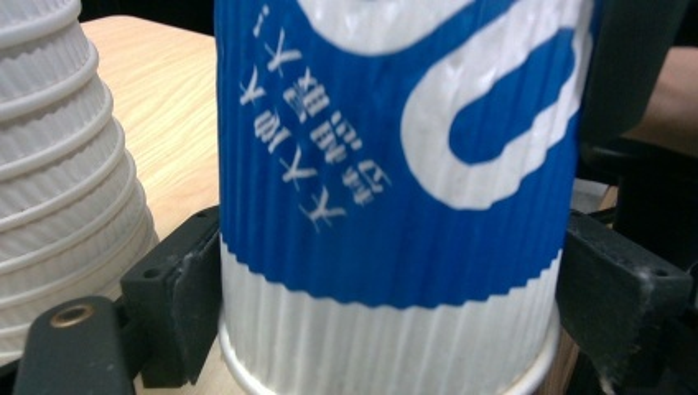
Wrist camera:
Input: Depth-wise, the cup at (395, 165) or the spot at (181, 255): which comes first?
Output: It's the cup at (395, 165).
Input: Less than 3 cm from the camera: is that where the spot at (144, 298) is? True or false?
Output: False.
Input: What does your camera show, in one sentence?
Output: It shows a close-up of a blue and white ribbed cup between black gripper fingers, with a stack of white cups to its left.
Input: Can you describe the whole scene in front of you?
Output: A ribbed blue and white cup with white lettering fills the middle of the view, between the black fingers of my gripper. To the left is a stack of white ribbed cups beside a light wooden surface. The background at the right is mostly dark.
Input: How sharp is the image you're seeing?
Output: Somewhat soft and slightly blurry.
